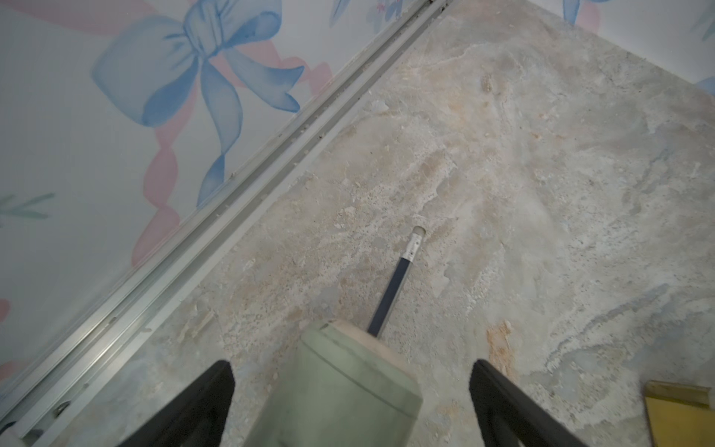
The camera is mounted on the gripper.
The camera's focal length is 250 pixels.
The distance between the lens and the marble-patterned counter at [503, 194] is 219 mm.
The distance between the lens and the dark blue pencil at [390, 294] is 182 mm.
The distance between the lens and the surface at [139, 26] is 137 mm.
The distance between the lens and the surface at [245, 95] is 220 mm.
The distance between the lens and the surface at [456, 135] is 239 mm.
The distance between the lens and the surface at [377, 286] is 184 mm.
